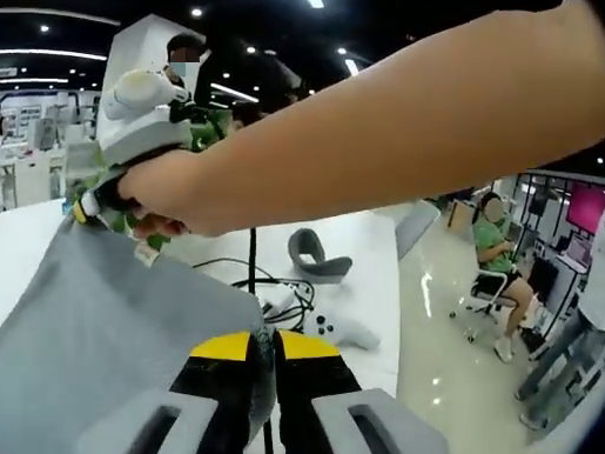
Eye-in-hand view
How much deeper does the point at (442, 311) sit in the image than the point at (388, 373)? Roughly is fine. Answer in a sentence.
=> The point at (442, 311) sits 175 cm further back.
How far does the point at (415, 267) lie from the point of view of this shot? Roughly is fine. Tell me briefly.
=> Approximately 298 cm.
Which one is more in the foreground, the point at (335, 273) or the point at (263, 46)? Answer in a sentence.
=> The point at (335, 273) is nearer the lens.
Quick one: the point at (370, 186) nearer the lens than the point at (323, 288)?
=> Yes.
